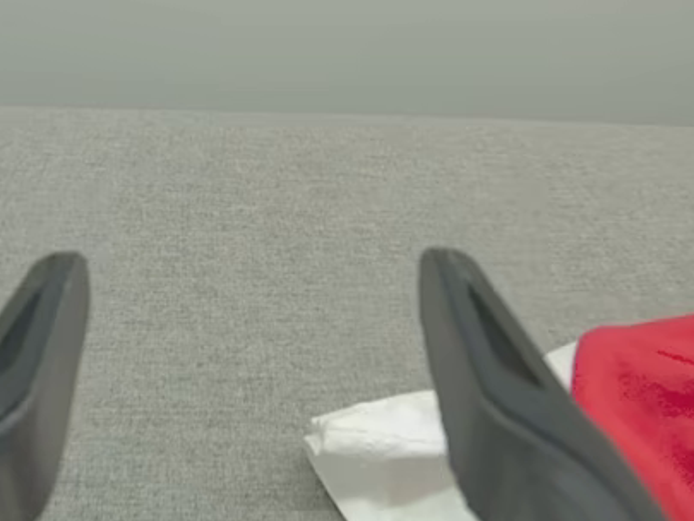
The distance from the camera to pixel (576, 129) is 49.2cm.
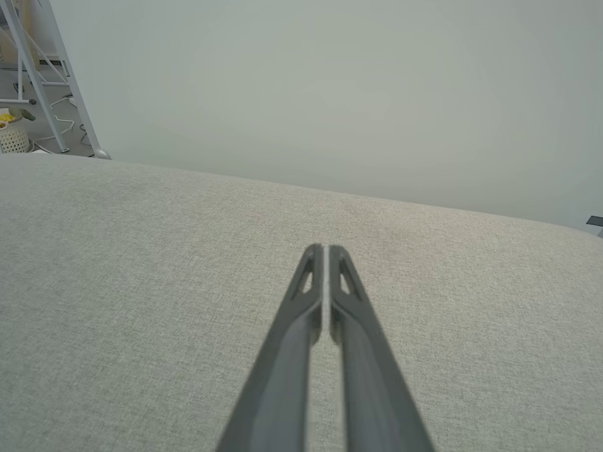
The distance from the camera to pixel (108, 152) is 81.3cm.
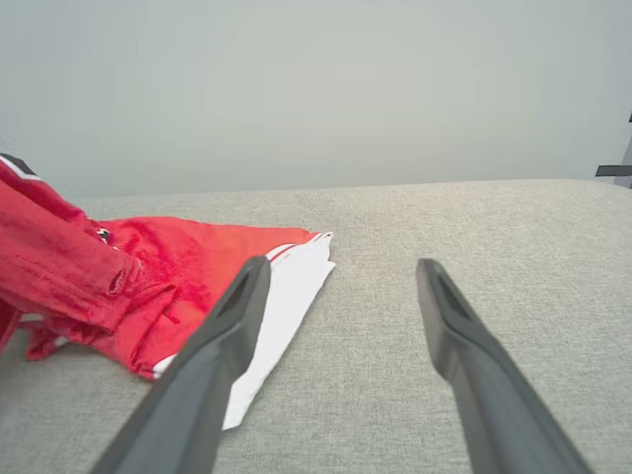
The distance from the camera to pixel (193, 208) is 40.8cm.
